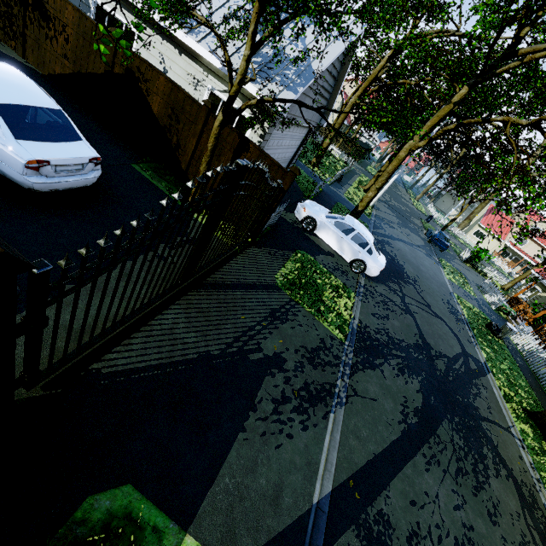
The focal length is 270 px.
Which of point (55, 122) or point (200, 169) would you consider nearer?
point (55, 122)

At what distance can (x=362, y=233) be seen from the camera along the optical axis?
1119 centimetres

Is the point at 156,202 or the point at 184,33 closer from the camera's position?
the point at 156,202

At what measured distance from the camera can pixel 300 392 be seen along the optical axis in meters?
5.68

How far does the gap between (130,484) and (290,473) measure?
243cm

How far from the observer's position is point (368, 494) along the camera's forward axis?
16.2 feet

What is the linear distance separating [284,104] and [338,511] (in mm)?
9105

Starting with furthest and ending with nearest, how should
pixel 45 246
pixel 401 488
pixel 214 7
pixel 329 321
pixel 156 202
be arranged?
pixel 214 7 → pixel 329 321 → pixel 156 202 → pixel 401 488 → pixel 45 246

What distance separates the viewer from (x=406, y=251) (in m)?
19.6

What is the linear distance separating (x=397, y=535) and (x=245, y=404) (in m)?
3.41

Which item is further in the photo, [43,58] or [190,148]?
[43,58]

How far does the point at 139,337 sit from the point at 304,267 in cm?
597

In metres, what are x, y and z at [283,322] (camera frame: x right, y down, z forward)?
(0.27, 1.25, 6.86)

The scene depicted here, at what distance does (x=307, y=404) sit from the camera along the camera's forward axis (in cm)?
558

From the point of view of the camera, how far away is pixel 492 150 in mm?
12438

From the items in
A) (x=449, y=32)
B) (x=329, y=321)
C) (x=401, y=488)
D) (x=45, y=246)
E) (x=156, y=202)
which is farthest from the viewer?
(x=449, y=32)

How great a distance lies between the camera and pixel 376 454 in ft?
18.6

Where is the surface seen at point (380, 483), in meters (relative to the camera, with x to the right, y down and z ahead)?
(2.05, 4.02, 5.22)

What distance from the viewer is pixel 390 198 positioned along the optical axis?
116ft

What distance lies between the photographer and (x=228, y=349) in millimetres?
5391

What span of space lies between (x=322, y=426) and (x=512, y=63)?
15.4 metres

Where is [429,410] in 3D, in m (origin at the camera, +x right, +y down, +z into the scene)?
(4.39, 3.87, 7.66)

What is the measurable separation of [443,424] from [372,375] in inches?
96.1
